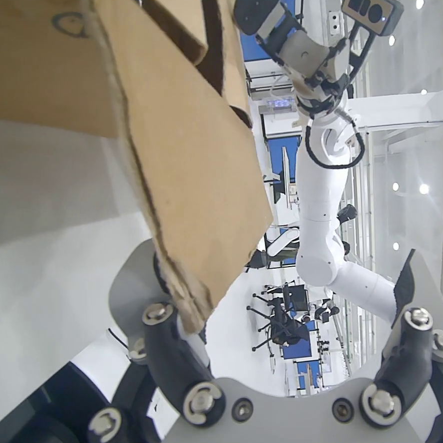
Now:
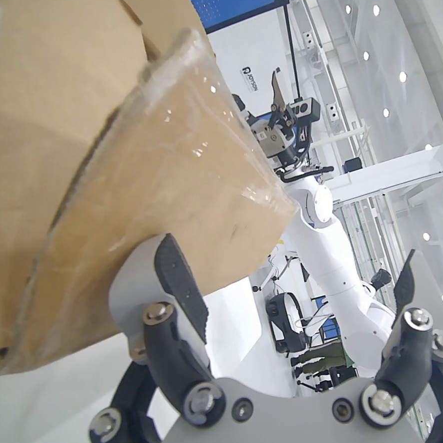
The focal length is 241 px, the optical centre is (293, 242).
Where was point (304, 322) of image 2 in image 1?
[268, 243]
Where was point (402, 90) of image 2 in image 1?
[415, 19]
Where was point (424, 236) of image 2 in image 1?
[393, 186]
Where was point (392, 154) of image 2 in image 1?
[387, 91]
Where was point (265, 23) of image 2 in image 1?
out of view
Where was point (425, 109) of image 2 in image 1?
[433, 48]
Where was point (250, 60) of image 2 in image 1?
out of view
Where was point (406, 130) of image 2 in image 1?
[408, 67]
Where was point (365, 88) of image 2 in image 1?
hidden
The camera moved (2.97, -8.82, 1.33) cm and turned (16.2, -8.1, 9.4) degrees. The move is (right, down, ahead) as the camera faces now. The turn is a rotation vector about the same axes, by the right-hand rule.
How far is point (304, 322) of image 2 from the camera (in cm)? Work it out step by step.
Match in image 1: (268, 243)
Lens distortion: small
Corrected for the turn = (268, 243) rotated by (-16.2, 8.1, -9.4) degrees = (308, 314)
Parallax in y = 314 - 322 = -8 px, too small to triangulate
Estimated depth ≈ 319.1 cm
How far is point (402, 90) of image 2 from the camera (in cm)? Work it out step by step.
Match in image 1: (415, 19)
Lens distortion: too large to triangulate
Estimated depth ≈ 521.7 cm
